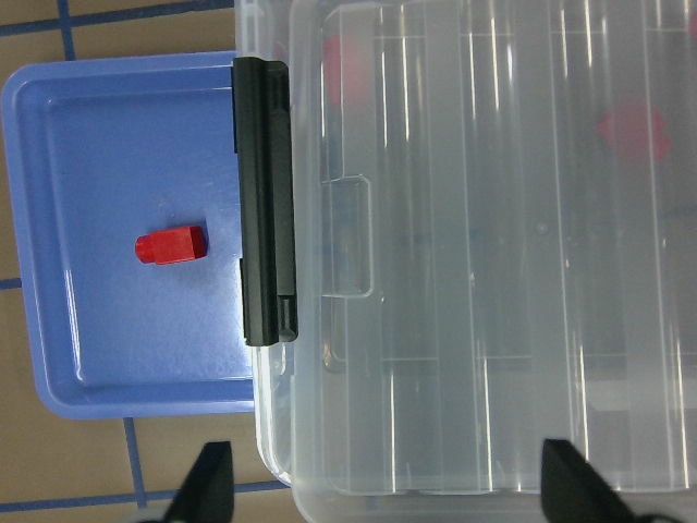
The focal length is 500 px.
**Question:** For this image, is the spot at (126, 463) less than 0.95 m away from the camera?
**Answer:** yep

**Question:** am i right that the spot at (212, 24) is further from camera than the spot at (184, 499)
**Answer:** yep

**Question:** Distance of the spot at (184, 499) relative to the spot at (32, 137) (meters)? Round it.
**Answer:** 0.48 m

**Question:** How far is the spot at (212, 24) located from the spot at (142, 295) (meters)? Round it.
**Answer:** 0.27 m

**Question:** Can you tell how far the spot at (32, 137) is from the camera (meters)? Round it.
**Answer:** 0.47 m

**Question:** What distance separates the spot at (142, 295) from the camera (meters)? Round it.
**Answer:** 0.50 m

